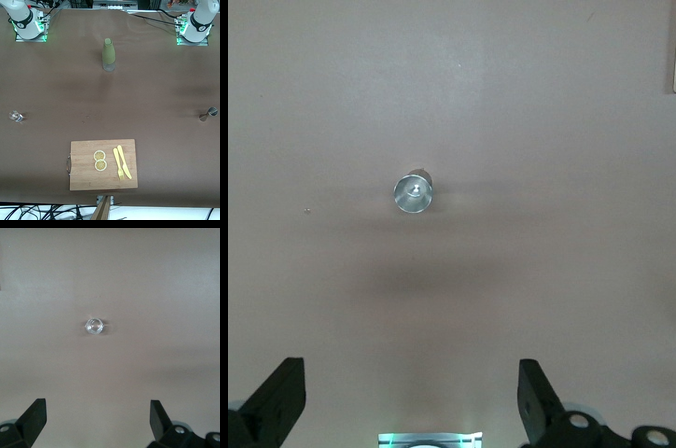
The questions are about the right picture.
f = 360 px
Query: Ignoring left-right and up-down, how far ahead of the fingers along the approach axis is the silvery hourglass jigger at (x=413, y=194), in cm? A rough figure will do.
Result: 31 cm
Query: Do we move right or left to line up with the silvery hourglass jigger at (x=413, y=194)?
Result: left
